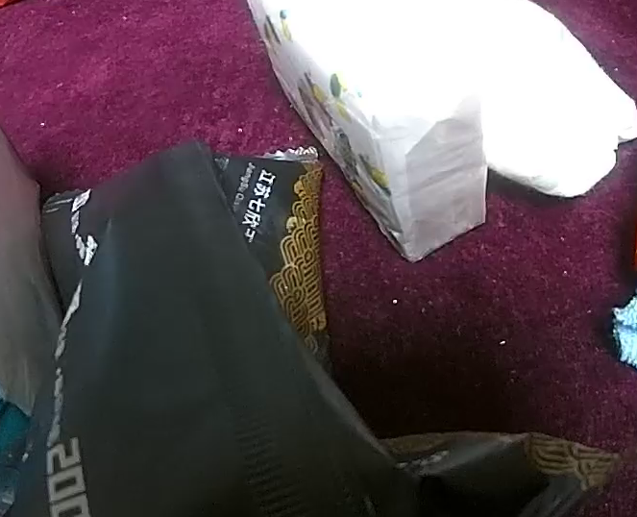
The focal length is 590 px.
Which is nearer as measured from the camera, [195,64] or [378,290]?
[378,290]

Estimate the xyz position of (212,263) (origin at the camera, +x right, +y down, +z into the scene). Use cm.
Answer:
(-1.7, 0.1, 9.3)

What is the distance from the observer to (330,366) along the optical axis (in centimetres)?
12.2

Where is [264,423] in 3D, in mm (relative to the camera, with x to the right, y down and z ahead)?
(-7, 21, 74)

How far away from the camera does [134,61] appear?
193mm

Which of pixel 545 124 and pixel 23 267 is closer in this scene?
pixel 23 267

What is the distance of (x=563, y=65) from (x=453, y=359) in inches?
3.11

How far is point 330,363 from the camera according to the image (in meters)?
0.122

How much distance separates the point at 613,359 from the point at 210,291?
8.4 cm

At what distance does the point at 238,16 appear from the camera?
20.2 centimetres

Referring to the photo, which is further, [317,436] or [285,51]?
[285,51]

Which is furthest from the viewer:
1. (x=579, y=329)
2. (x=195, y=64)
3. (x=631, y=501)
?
(x=195, y=64)

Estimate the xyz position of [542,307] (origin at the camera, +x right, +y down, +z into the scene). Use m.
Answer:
(0.049, 0.011, 0.123)

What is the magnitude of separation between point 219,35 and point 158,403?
0.154 m

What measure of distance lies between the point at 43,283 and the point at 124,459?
2.32 inches

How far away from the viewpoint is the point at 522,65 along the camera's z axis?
0.438 feet

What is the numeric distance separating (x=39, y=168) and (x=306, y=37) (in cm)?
10.6

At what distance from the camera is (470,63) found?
0.317ft

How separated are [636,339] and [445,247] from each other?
4.9 centimetres

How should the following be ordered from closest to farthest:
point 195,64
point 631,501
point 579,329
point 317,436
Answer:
point 317,436 → point 631,501 → point 579,329 → point 195,64

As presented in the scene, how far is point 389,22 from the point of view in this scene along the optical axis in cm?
10.4

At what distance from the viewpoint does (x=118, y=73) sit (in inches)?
7.49

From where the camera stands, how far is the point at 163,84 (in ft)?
0.601
